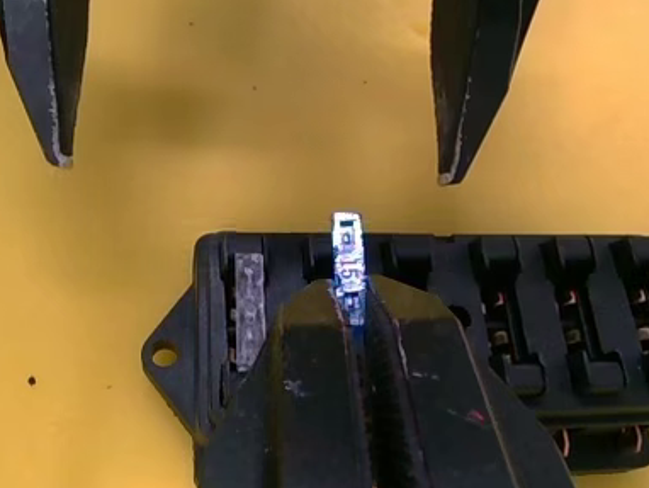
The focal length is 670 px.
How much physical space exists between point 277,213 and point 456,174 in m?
0.04

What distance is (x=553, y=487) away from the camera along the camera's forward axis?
6.4cm

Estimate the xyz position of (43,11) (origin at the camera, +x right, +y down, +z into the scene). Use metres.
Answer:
(-0.049, -0.040, 0.113)

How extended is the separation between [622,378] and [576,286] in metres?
0.02

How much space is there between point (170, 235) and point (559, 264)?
0.271 feet

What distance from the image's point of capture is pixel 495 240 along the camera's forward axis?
0.13m

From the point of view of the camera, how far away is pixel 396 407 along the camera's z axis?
0.230 feet

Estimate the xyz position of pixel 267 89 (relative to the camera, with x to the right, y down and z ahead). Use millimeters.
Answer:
(-15, -40, 173)

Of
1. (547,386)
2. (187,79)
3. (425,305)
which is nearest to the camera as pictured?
(425,305)

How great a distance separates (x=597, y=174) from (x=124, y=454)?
0.14 m

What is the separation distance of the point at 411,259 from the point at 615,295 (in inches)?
1.65

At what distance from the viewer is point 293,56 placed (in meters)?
0.18

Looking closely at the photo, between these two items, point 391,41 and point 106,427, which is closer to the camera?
point 106,427

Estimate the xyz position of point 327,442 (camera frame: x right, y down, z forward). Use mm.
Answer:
(0, 18, 63)

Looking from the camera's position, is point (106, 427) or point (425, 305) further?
point (106, 427)

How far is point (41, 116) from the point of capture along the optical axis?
11.6 centimetres

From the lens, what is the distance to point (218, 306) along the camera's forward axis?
0.406 feet

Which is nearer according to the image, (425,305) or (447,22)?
(425,305)

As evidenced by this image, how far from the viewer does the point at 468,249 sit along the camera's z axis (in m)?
0.14

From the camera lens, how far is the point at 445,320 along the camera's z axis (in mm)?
80

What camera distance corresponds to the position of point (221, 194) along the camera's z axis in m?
0.16

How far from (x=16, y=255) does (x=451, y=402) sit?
0.11m

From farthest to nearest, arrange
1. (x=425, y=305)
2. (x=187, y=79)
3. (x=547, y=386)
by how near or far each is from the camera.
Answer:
(x=187, y=79), (x=547, y=386), (x=425, y=305)
